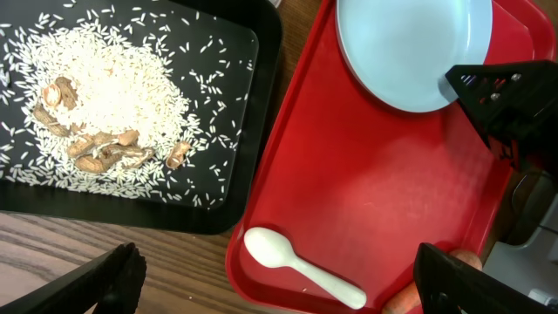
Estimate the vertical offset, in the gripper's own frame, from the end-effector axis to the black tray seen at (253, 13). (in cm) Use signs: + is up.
+7.7
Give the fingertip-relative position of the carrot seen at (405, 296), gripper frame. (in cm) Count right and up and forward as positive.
(+14.1, -20.3, +14.2)
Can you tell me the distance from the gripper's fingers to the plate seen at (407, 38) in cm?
28.4
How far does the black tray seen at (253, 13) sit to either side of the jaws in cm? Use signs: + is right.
-2.1
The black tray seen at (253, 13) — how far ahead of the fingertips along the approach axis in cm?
18.4
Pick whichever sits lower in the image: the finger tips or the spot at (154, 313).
the spot at (154, 313)
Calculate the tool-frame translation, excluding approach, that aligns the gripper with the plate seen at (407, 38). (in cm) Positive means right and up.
(+13.3, +5.5)
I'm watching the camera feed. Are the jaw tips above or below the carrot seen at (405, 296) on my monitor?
above
